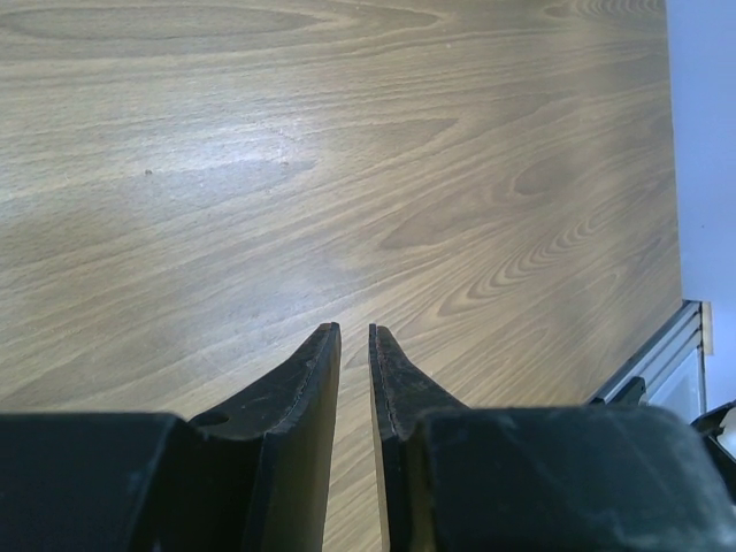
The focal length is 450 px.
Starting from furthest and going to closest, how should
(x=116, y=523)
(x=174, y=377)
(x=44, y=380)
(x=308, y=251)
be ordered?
(x=308, y=251) > (x=174, y=377) > (x=44, y=380) > (x=116, y=523)

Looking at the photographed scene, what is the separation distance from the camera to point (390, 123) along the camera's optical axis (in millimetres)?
304

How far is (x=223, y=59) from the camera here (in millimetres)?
233

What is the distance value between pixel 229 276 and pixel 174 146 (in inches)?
2.80

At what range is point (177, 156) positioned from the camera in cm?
22.3

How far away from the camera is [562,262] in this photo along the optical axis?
1.472 feet

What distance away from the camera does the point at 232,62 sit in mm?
237

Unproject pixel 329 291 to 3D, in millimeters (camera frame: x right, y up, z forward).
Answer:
(-26, -6, 283)

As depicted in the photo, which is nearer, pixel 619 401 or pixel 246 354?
pixel 246 354

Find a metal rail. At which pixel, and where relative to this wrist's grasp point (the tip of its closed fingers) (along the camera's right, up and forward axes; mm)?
(656, 357), offset (395, -86, 459)

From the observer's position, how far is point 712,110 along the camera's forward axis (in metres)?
0.588

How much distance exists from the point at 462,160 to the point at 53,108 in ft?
0.861

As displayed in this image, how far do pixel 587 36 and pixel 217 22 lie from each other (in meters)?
0.389

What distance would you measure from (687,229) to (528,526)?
30.26 inches

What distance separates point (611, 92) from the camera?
1.604 feet

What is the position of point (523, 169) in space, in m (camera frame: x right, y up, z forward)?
(0.136, 0.100, 0.399)

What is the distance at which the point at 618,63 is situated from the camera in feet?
1.620

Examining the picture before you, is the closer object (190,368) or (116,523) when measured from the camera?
(116,523)
